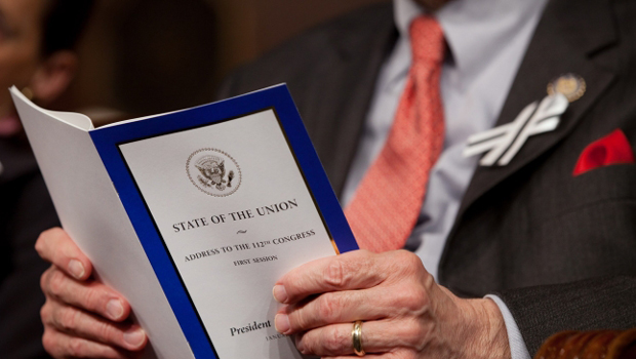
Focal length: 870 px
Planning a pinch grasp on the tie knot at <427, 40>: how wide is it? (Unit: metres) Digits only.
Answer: 0.033
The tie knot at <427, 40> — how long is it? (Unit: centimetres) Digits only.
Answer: 4.6
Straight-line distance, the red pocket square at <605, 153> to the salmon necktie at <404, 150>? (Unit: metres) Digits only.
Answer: 0.180
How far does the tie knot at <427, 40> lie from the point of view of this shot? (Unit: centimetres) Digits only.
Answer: 85.0
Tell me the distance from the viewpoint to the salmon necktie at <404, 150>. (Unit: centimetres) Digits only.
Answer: 81.1
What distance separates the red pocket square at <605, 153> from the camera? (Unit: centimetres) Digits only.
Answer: 72.7
